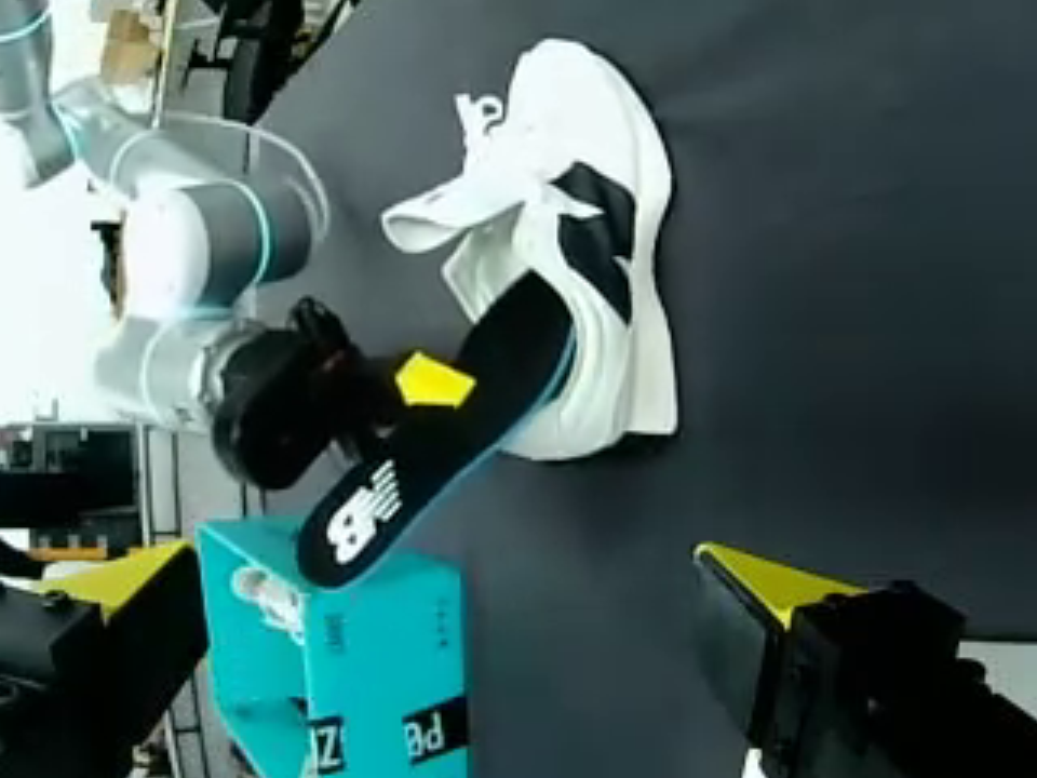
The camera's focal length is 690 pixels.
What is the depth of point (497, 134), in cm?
42.6
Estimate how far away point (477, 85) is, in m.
0.615
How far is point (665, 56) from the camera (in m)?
0.426
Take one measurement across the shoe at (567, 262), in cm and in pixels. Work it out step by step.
Actual size ≈ 25.0 cm
Opposite edges: (475, 99), (663, 432)
Size in pixels = √((663 - 475)² + (432 - 99)²) = 382 px
